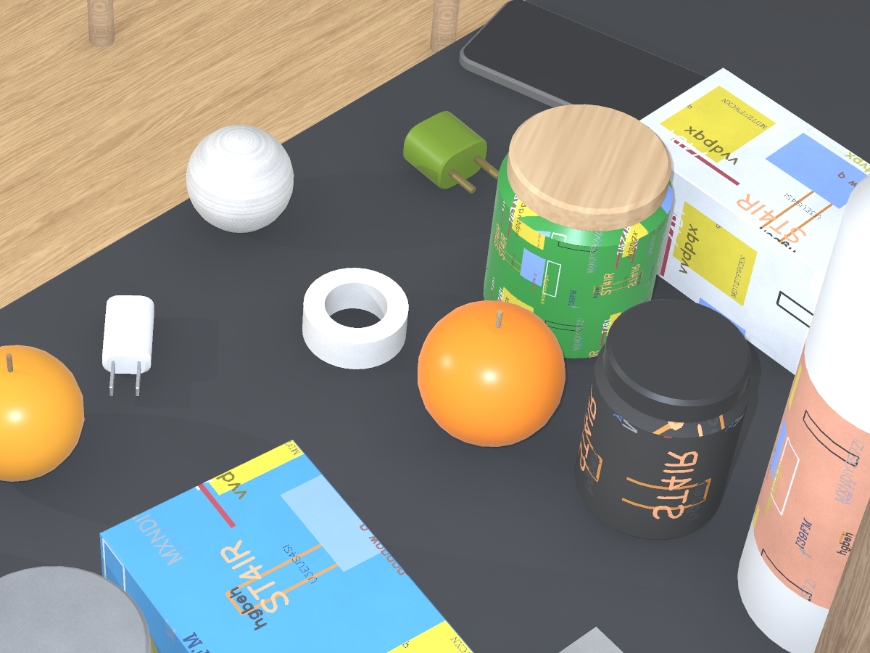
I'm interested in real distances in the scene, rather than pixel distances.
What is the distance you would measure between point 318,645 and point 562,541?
172 millimetres

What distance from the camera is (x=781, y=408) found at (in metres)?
1.069

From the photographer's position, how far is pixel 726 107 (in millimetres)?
1115

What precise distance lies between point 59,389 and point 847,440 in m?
0.359

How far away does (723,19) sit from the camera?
128.7 cm

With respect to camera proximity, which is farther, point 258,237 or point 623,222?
point 258,237

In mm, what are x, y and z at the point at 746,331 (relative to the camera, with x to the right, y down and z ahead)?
(162, 2, 1096)

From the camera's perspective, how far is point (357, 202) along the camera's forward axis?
1.150 metres

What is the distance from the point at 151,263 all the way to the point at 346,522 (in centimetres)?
25.0

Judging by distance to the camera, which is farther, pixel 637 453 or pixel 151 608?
pixel 637 453

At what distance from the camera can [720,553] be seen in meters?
1.002

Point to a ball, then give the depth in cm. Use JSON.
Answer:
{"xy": [239, 178], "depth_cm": 108.6}

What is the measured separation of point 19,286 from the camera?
2.070 metres

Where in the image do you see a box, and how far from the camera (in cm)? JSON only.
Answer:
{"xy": [752, 209], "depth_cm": 106.1}

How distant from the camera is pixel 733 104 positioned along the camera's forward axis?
43.95 inches

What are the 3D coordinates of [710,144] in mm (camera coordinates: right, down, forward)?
(143, -95, 1093)

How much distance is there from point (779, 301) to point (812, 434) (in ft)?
0.641

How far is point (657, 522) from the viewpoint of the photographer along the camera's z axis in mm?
988

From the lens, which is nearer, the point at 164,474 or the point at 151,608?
the point at 151,608
